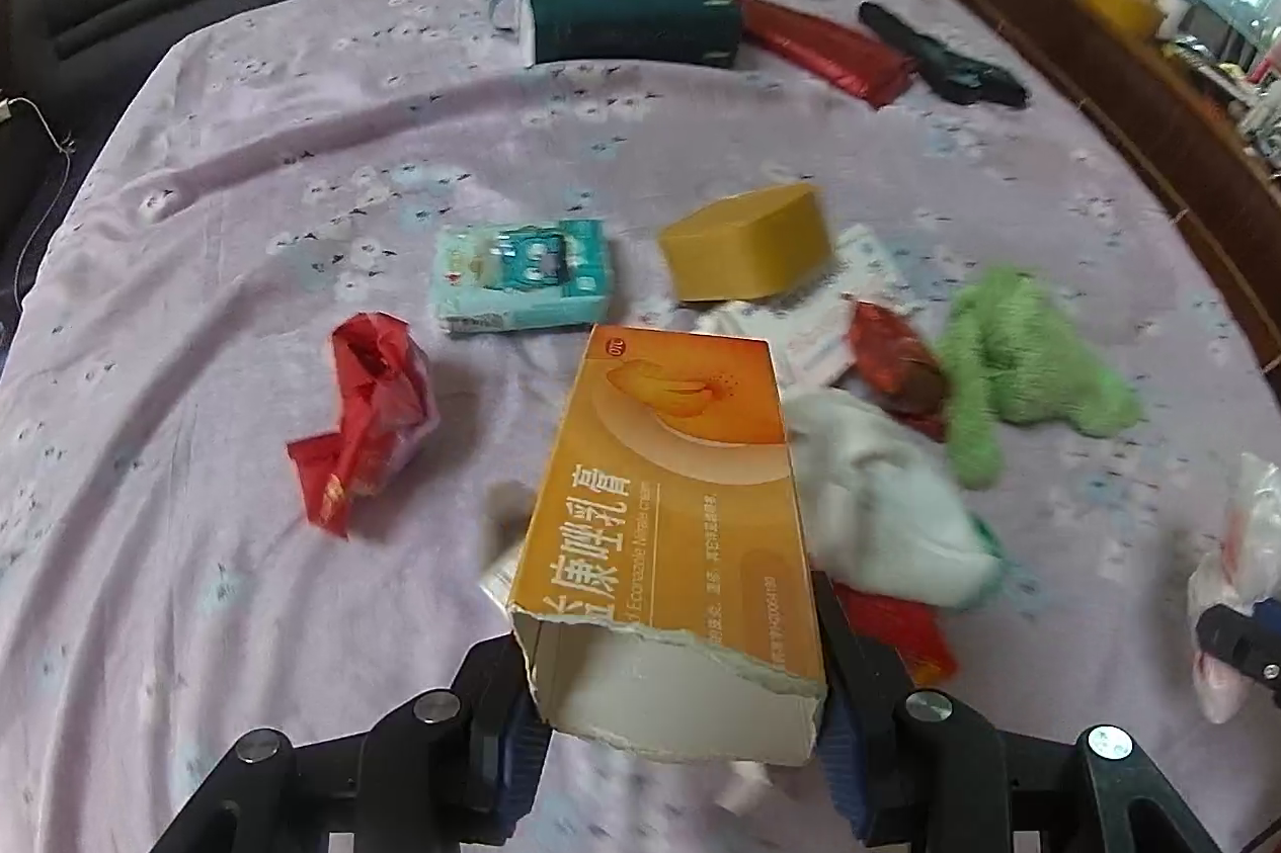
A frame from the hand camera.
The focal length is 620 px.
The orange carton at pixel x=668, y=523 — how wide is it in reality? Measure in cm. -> I'd estimate 4.4 cm.
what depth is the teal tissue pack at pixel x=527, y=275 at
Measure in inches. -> The camera is 10.3 in from the teal tissue pack at pixel x=527, y=275.
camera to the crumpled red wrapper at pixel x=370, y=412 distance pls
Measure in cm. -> It's 19.6 cm away.
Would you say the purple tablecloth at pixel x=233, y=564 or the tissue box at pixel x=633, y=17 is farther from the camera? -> The farther one is the tissue box.
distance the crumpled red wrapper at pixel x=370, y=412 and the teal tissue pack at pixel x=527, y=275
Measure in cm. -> Roughly 9.9 cm.
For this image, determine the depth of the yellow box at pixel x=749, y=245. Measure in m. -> That's 0.239 m.
